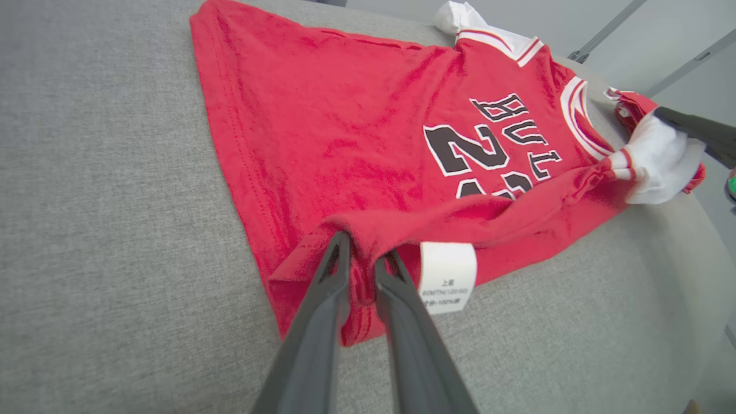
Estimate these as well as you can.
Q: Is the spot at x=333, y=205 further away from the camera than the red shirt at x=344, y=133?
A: Nope
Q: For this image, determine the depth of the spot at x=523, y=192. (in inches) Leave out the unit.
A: 9.0
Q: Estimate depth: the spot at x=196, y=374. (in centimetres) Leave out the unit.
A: 11.0
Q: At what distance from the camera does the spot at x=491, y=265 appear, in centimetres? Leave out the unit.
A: 18.5
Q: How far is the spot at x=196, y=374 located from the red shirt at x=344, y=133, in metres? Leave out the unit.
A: 0.152
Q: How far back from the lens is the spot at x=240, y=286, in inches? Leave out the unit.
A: 5.1
